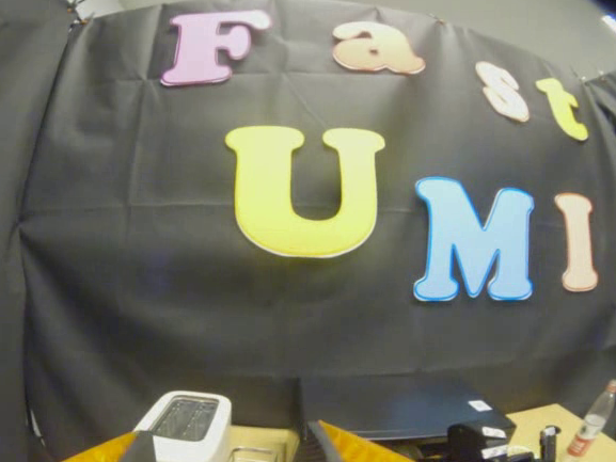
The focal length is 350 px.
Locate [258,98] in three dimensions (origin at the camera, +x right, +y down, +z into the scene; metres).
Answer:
(-0.099, -0.368, 0.770)

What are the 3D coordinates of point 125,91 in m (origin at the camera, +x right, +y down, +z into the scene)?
(-0.433, -0.434, 0.725)

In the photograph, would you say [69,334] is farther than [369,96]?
No

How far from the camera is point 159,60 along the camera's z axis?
0.753 m

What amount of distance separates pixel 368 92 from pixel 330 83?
0.322ft

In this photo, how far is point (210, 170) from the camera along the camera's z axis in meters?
0.721

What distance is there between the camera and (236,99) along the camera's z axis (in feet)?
2.501

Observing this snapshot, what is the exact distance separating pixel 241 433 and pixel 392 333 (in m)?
0.432

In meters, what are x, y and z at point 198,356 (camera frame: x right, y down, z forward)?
(-0.236, 0.316, 0.675)

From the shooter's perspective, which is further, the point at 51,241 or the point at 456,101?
the point at 456,101

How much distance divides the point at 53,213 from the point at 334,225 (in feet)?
2.114

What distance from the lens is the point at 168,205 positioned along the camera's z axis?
0.695m

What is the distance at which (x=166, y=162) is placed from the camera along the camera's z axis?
0.712m

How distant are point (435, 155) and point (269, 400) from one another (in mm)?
773

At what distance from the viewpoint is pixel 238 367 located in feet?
2.242

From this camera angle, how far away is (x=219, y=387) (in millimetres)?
678

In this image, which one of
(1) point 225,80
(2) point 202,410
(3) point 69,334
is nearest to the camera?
(2) point 202,410

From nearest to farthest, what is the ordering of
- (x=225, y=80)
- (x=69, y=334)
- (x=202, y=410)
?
(x=202, y=410)
(x=69, y=334)
(x=225, y=80)

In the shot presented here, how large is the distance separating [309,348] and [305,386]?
0.512 ft

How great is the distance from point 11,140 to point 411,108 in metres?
0.967

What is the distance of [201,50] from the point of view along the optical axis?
782mm

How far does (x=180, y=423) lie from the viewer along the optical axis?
0.421m
